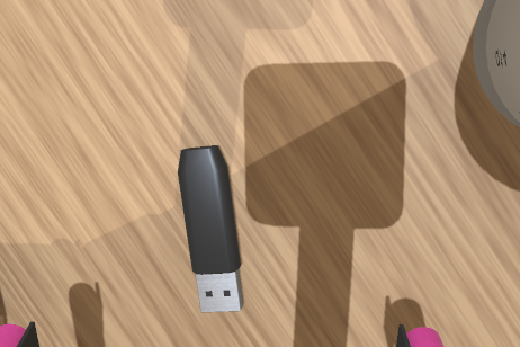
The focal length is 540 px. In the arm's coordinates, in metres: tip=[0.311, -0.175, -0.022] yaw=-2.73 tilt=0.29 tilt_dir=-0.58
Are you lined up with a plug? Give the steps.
Plug: at (211, 228)
Going straight down, the gripper lands at: (243, 284)
Error right in the picture ≈ -0.008 m
Error up in the picture ≈ 0.020 m
Picture right, in the arm's axes = (cos(yaw), sin(yaw)) = (cos(-2.73), sin(-2.73)) = (-0.916, -0.400)
Picture up, in the arm's axes = (-sin(yaw), cos(yaw)) = (0.400, -0.916)
Move = error right * picture right + error up * picture up = -0.008 * (-0.916, -0.400) + 0.020 * (0.400, -0.916) = (0.015, -0.015) m
Goal = tip + move = (0.311, -0.175) + (0.015, -0.015) = (0.326, -0.190) m
Length of the move = sqrt(0.015^2 + (-0.015)^2) = 0.021 m
Lined up (within 0.02 m)? 0.021 >= 0.02, so no
